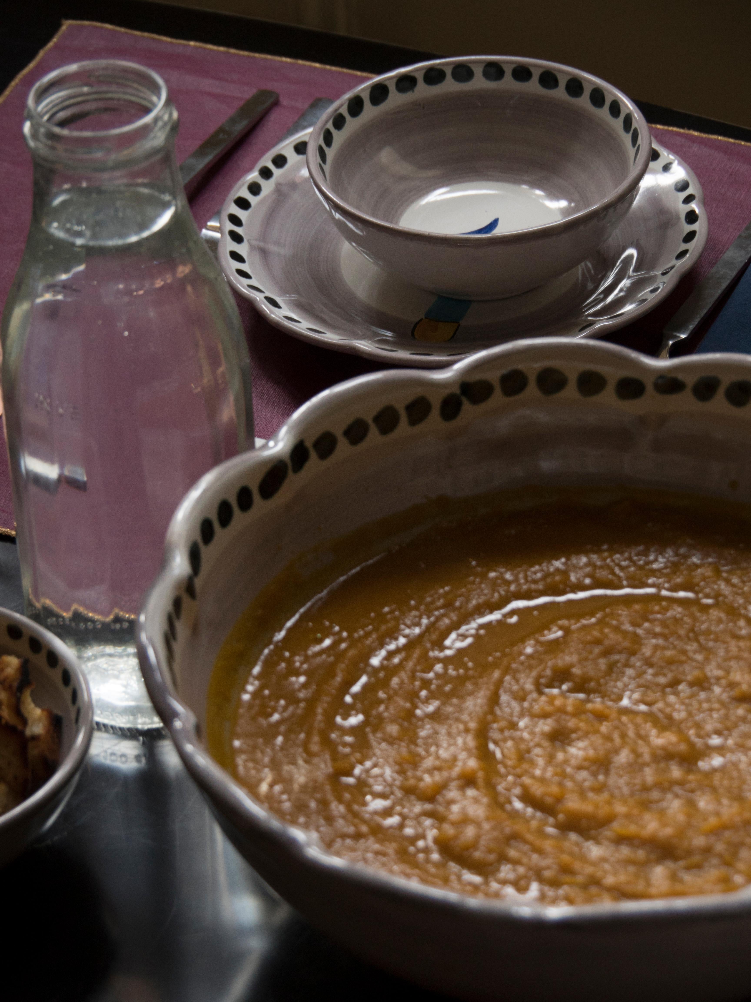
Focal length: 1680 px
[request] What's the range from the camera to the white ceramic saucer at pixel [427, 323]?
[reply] ~0.704 m
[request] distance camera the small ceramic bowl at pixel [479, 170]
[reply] ~0.794 m
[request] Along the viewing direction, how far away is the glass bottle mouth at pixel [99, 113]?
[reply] ~0.546 m
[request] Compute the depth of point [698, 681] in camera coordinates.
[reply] ~0.551 m
